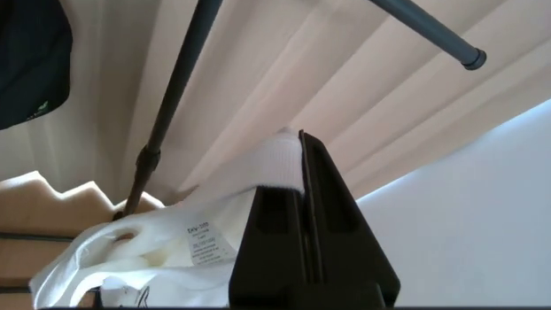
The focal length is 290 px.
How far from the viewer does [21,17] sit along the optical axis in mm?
417

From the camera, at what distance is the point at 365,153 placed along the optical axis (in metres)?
1.055

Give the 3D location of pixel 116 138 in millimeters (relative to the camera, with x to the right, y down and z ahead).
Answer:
(-521, -54, 940)

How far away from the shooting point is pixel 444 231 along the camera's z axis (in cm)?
98.1

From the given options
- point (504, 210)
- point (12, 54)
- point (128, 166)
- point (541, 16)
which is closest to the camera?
point (12, 54)

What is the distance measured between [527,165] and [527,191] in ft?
0.248

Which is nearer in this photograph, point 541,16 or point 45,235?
point 541,16

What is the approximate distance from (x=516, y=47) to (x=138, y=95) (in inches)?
36.03

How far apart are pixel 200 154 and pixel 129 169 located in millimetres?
288

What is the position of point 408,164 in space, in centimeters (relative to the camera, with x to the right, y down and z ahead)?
(51.2, 3.6, 111.1)

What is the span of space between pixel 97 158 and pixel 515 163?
1395 millimetres

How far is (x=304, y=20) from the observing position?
1.947 feet

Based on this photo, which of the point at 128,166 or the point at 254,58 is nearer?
the point at 254,58

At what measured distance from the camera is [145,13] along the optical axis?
57.0 centimetres

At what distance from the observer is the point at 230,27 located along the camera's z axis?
0.632 metres

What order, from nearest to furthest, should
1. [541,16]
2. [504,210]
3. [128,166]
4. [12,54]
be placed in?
[12,54], [541,16], [504,210], [128,166]

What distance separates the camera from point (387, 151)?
1.040 meters

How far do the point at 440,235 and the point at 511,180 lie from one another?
0.917 feet

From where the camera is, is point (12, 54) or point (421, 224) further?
point (421, 224)

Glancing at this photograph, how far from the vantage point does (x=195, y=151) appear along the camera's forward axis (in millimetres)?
1013

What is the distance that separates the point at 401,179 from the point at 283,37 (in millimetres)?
826

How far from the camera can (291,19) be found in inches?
23.26

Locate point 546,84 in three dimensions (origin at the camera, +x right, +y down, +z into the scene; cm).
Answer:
(70.9, -18.5, 75.7)
